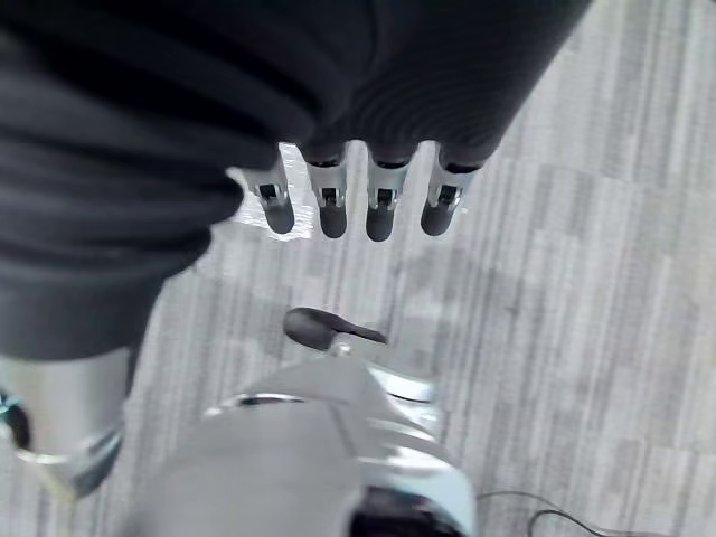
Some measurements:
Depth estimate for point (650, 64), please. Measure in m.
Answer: approximately 0.607 m
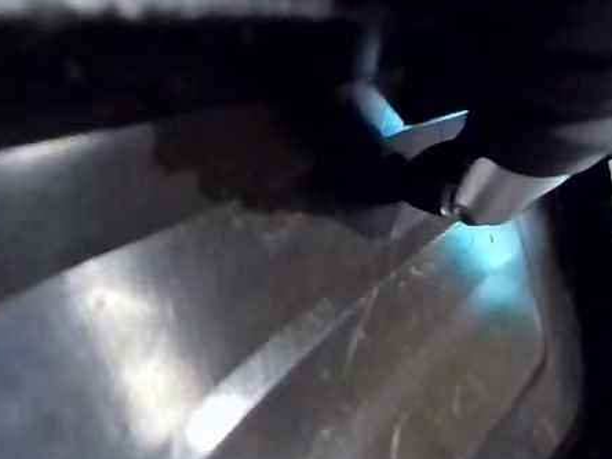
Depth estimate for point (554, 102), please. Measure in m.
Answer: approximately 0.066 m
